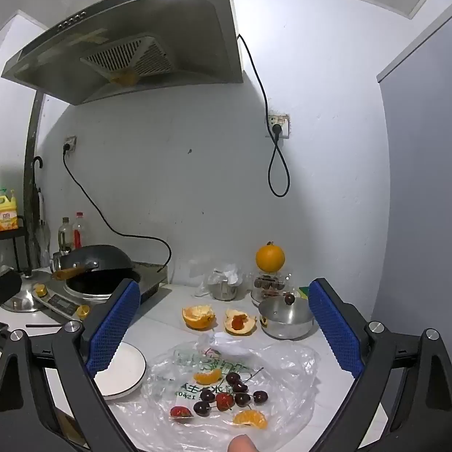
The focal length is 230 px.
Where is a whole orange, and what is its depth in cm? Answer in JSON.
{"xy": [270, 258], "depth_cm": 67.6}
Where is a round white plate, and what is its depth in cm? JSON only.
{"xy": [124, 373], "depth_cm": 34.4}
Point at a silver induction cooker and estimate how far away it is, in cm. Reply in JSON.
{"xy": [65, 301], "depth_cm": 48.1}
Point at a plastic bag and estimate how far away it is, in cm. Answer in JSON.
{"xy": [288, 363], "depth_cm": 33.7}
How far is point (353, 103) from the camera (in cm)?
73.2
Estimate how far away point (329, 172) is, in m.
0.774
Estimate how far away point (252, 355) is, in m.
0.371
